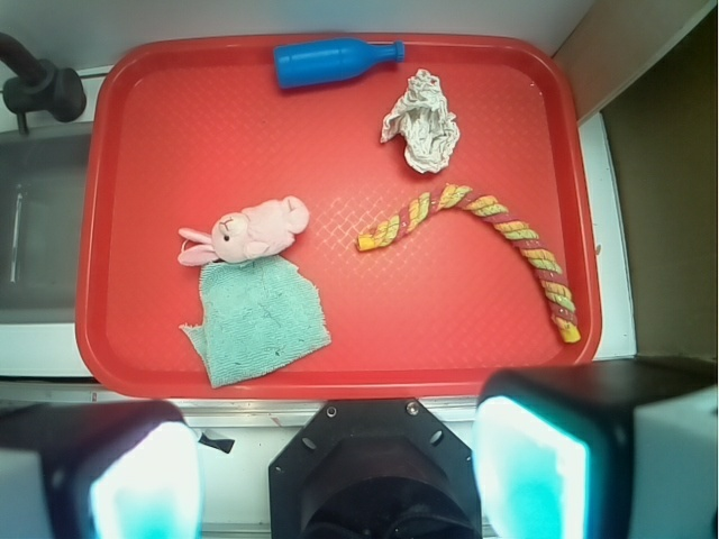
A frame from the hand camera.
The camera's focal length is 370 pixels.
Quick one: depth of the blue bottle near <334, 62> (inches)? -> about 11.6 in
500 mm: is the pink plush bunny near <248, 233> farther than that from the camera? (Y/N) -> N
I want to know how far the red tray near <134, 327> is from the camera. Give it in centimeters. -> about 28.2 cm
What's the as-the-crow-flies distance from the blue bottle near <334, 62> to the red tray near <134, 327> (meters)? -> about 0.265 m
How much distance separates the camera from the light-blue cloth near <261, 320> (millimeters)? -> about 277 mm
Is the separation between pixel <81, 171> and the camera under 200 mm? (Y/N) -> N
